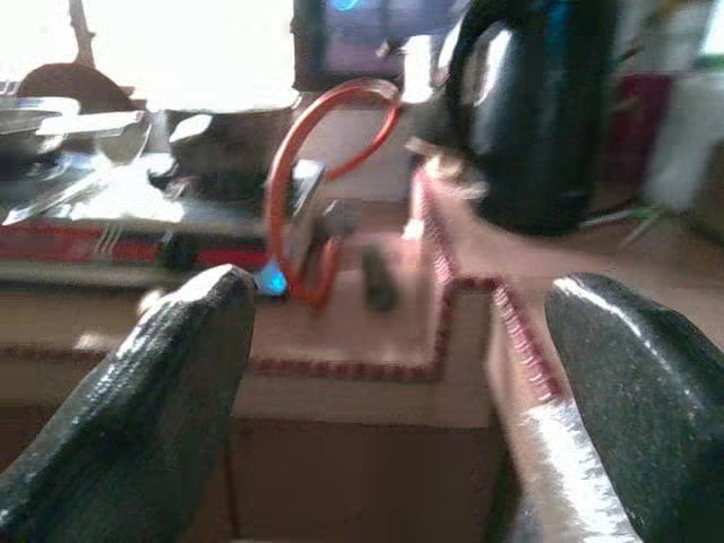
For the log: distance between the surface at column 28, row 218 and the surface at column 223, row 514?
(A) 10.9 inches
(B) 19.8 inches

B

Range to the surface at column 223, row 514?
(A) 17.2 inches
(B) 10.7 inches
(C) 27.6 inches

C

i need the depth for the surface at column 28, row 218
(A) 21.7 inches
(B) 10.2 inches

A

How far from the camera would you say the surface at column 517, row 102 is?
(A) 19.0 inches
(B) 29.2 inches

A

Estimate the camera's range to the surface at column 52, row 354.
(A) 10.4 inches
(B) 18.7 inches

B

